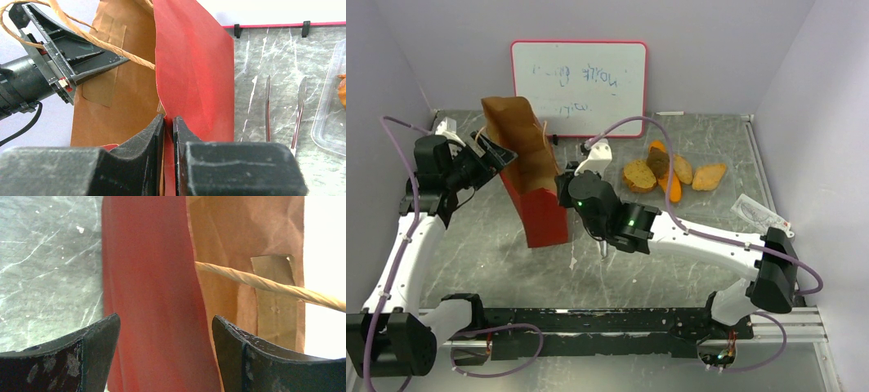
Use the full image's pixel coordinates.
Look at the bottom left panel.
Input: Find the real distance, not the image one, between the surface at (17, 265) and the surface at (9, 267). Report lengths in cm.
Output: 0.9 centimetres
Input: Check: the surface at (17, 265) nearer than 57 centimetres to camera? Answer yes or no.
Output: yes
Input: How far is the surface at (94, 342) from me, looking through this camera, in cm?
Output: 9.7 centimetres
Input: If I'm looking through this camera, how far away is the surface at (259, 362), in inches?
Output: 2.5 inches
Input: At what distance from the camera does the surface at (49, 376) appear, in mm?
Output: 62 millimetres
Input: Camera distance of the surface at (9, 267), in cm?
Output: 24.7 centimetres
